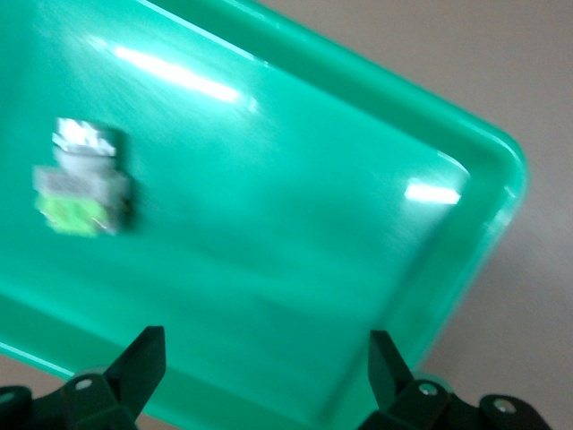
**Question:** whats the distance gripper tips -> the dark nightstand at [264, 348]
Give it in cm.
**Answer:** This image doesn't seem to have a dark nightstand in it.

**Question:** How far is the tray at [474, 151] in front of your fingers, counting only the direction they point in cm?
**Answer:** Something like 4 centimetres.

